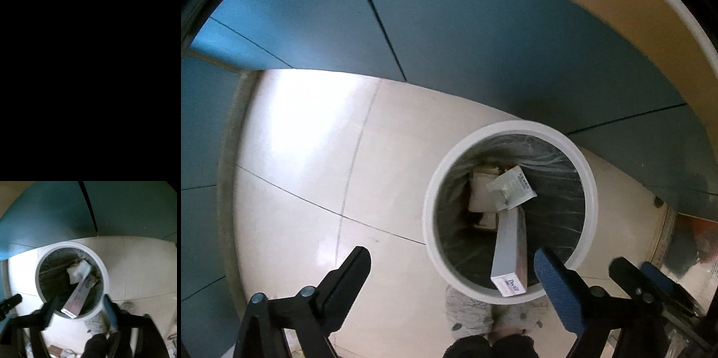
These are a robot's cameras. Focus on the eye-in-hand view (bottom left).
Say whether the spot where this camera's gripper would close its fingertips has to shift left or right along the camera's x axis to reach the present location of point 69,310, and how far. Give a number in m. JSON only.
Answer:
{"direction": "left", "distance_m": 0.045}

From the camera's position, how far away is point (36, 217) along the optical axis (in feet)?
0.510

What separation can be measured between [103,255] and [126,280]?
20.5 cm

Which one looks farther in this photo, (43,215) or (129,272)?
(129,272)

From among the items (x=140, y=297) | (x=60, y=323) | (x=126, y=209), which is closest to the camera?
(x=126, y=209)

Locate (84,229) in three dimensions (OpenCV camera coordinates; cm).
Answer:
(-1.5, -16.2, 31.5)

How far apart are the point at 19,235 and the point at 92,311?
1.256 ft

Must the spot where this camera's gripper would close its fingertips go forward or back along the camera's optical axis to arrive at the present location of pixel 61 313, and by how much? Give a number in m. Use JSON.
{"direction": "forward", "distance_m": 0.133}

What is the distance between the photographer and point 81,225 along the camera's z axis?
0.275m

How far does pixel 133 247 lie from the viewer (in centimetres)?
44.2

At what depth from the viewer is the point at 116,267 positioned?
1.555 feet

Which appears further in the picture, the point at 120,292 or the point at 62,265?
the point at 120,292

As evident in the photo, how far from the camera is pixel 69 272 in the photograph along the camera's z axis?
0.389 m

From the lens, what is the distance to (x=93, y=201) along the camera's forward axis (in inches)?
5.23

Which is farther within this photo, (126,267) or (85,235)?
(126,267)

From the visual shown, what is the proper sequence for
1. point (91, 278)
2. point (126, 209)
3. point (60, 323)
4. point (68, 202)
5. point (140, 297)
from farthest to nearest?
point (60, 323)
point (140, 297)
point (91, 278)
point (126, 209)
point (68, 202)

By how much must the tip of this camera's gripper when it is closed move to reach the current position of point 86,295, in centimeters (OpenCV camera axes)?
(0.5, 6.0, 18.6)

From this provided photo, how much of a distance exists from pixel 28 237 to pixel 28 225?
121mm

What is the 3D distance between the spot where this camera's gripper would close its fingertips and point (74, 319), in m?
0.166

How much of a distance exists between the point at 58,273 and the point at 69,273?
0.173ft

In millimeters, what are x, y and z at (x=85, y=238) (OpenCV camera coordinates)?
(-17, -190, 491)

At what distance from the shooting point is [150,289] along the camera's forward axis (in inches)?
17.32

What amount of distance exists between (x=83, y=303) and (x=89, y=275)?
13.8 centimetres

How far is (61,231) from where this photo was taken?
1.023 ft

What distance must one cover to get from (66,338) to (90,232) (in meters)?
0.878

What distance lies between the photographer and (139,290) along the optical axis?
1.502 ft

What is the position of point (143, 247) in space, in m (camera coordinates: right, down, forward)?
(0.341, -0.138, 0.427)
